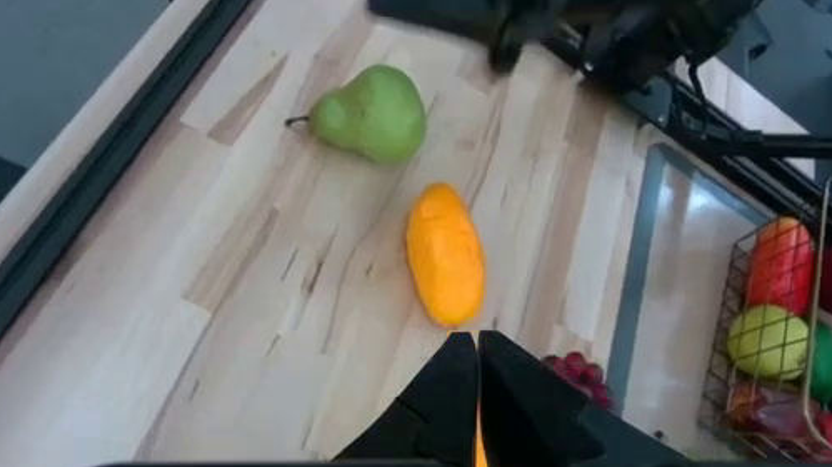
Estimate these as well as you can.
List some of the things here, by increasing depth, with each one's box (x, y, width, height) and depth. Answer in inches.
- green pear: [287, 65, 140, 98]; 15.9 in
- orange fruit: [405, 183, 80, 144]; 16.0 in
- red apple: [745, 217, 69, 98]; 21.7 in

